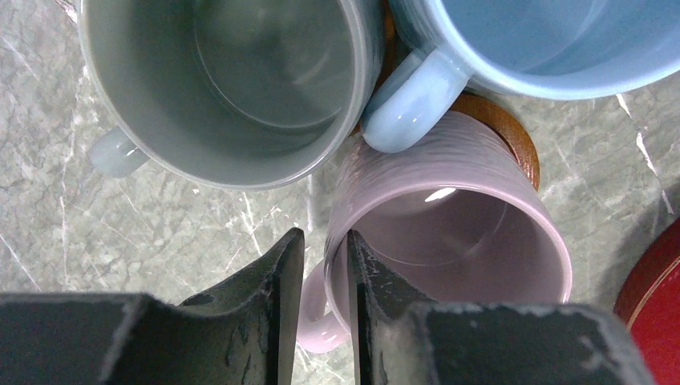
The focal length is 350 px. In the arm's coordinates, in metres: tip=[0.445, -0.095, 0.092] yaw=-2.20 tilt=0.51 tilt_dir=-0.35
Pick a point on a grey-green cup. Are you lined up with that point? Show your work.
Grey-green cup: at (234, 79)
Spot straight below the gripper: (349, 174)
Offset right in the picture ≈ -0.062 m
Offset up in the picture ≈ 0.058 m
Picture right, in the arm's axes = (cos(yaw), sin(yaw)) = (cos(-2.20), sin(-2.20)) = (-0.589, -0.808)
Picture up, in the arm's axes = (-sin(yaw), cos(yaw)) = (0.808, -0.589)
Move = offset right · picture right + offset up · picture up = -0.062 · (-0.589, -0.808) + 0.058 · (0.808, -0.589) = (0.083, 0.016) m
Goal = tip + move = (0.445, -0.095) + (0.083, 0.016) = (0.528, -0.079) m
Distance to move = √(0.083² + 0.016²) = 0.085 m
Lined up (within 0.02 m)? 0.085 ≥ 0.02, so no
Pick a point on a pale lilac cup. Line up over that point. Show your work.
Pale lilac cup: at (443, 206)
Spot straight below the gripper: (349, 174)
Offset right in the picture ≈ 0.058 m
Offset up in the picture ≈ -0.011 m
Picture right, in the arm's axes = (cos(yaw), sin(yaw)) = (cos(-2.20), sin(-2.20)) = (-0.589, -0.808)
Picture up, in the arm's axes = (-sin(yaw), cos(yaw)) = (0.808, -0.589)
Move = offset right · picture right + offset up · picture up = 0.058 · (-0.589, -0.808) + (-0.011) · (0.808, -0.589) = (-0.043, -0.040) m
Goal = tip + move = (0.445, -0.095) + (-0.043, -0.040) = (0.402, -0.135) m
Distance to move = √((-0.043)² + (-0.040)²) = 0.059 m
Already lined up (within 0.02 m)? 0.059 ≥ 0.02, so no
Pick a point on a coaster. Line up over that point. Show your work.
Coaster: at (648, 281)
Spot straight below the gripper: (349, 174)
Offset right in the picture ≈ 0.179 m
Offset up in the picture ≈ -0.048 m
Picture right, in the arm's axes = (cos(yaw), sin(yaw)) = (cos(-2.20), sin(-2.20)) = (-0.589, -0.808)
Picture up, in the arm's axes = (-sin(yaw), cos(yaw)) = (0.808, -0.589)
Move = offset right · picture right + offset up · picture up = 0.179 · (-0.589, -0.808) + (-0.048) · (0.808, -0.589) = (-0.144, -0.116) m
Goal = tip + move = (0.445, -0.095) + (-0.144, -0.116) = (0.301, -0.211) m
Distance to move = √((-0.144)² + (-0.116)²) = 0.185 m
Already lined up (within 0.02 m)? 0.185 ≥ 0.02, so no
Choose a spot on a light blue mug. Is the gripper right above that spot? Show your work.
Light blue mug: at (563, 50)
Spot straight below the gripper: (349, 174)
Offset right in the picture ≈ 0.100 m
Offset up in the picture ≈ 0.074 m
Picture right, in the arm's axes = (cos(yaw), sin(yaw)) = (cos(-2.20), sin(-2.20)) = (-0.589, -0.808)
Picture up, in the arm's axes = (-sin(yaw), cos(yaw)) = (0.808, -0.589)
Move = offset right · picture right + offset up · picture up = 0.100 · (-0.589, -0.808) + 0.074 · (0.808, -0.589) = (0.001, -0.124) m
Goal = tip + move = (0.445, -0.095) + (0.001, -0.124) = (0.446, -0.219) m
Distance to move = √(0.001² + (-0.124)²) = 0.124 m
Lined up (within 0.02 m)? 0.124 ≥ 0.02, so no
